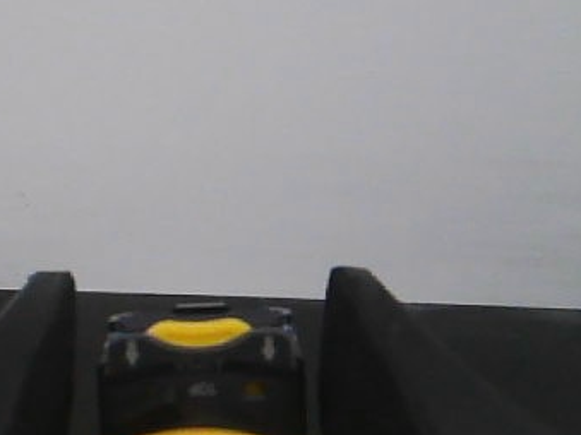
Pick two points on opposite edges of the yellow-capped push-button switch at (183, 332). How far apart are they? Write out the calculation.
True size ≈ 1.3 cm
Endpoints: (148, 334), (249, 331)
Size in the image = √((249 - 148)² + (334 - 331)²) = 101 px
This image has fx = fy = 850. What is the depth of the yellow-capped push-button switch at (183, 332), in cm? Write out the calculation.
Depth = focal length × true size / size in the image = 850 × 1.3 / 101 = 10.9 cm
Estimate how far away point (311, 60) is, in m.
0.878
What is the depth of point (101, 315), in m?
0.906
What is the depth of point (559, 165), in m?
0.903
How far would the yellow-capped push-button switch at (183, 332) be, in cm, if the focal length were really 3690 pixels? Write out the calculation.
Depth = focal length × true size / size in the image = 3690 × 1.3 / 101 = 47.5 cm
